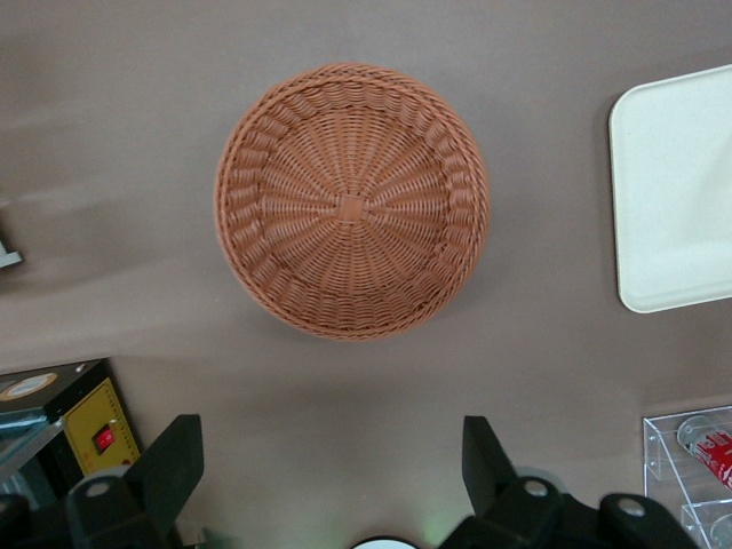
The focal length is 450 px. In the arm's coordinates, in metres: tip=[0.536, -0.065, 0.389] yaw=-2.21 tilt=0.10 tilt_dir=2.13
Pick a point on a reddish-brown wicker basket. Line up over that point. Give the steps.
Reddish-brown wicker basket: pixel (355, 206)
Going straight down, the gripper lands at: (368, 242)
Offset right in the image ≈ -0.015 m
Offset up in the image ≈ 0.042 m
Image right, in the arm's axes = (cos(yaw), sin(yaw)) = (cos(-2.21), sin(-2.21)) = (-0.597, -0.803)
Image up, in the arm's axes = (-sin(yaw), cos(yaw)) = (0.803, -0.597)
Move = offset right × image right + offset up × image up = -0.015 × (-0.597, -0.803) + 0.042 × (0.803, -0.597) = (0.043, -0.013) m
Target = tip + move = (0.536, -0.065) + (0.043, -0.013) = (0.579, -0.078) m
Length of the move = √(0.043² + (-0.013)²) = 0.045 m
Lined up already (within 0.02 m)? 0.045 ≥ 0.02, so no
